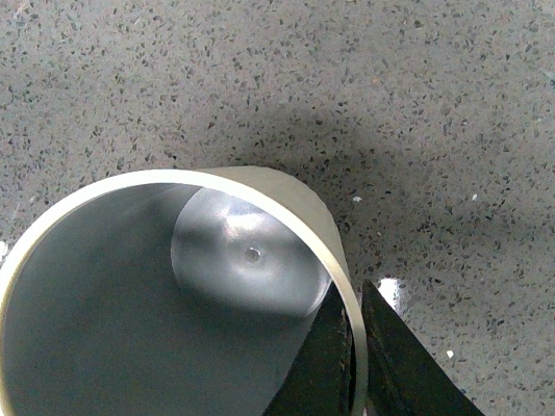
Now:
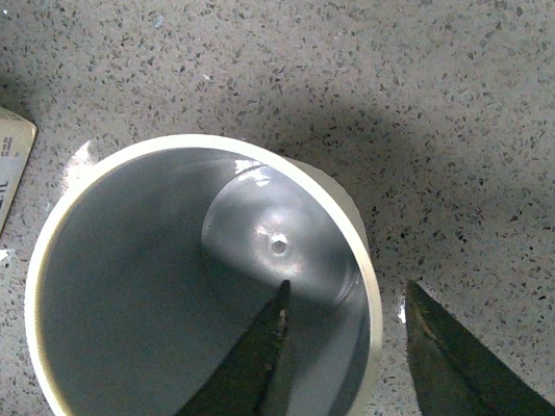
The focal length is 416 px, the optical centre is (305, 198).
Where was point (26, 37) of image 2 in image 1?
out of view
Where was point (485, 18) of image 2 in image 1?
out of view
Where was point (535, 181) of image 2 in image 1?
[216, 84]
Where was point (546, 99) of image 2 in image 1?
[204, 9]
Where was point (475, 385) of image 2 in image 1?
on the gripper
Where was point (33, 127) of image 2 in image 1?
out of view
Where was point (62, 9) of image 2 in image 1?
out of view
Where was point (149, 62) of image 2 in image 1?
out of view
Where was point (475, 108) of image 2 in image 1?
[146, 33]
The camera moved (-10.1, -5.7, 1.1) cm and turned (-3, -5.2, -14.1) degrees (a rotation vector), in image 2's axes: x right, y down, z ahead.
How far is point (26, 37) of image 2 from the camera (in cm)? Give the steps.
Match in image 1: out of view, so can't triangulate
Depth: about 19.5 cm
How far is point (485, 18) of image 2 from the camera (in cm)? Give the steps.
Match in image 1: out of view, so can't triangulate
Depth: about 16.5 cm
